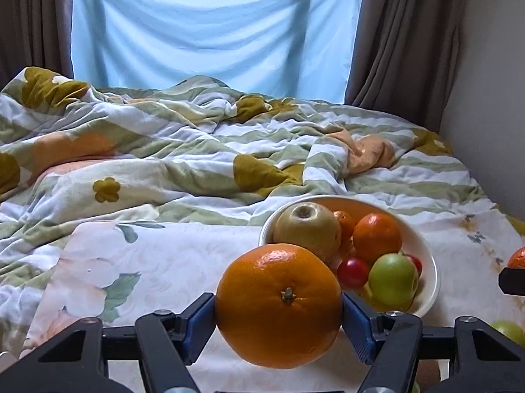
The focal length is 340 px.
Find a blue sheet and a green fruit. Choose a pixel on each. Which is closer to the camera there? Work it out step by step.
Blue sheet: pixel (272, 29), depth ≈ 129.2 cm
Green fruit: pixel (392, 275), depth ≈ 30.3 cm
Comparison: 30.3 < 129.2
Closer: green fruit
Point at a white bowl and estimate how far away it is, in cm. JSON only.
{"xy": [413, 242], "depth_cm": 37.6}
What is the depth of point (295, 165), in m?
0.865
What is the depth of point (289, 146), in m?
0.926
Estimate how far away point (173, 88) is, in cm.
115.8
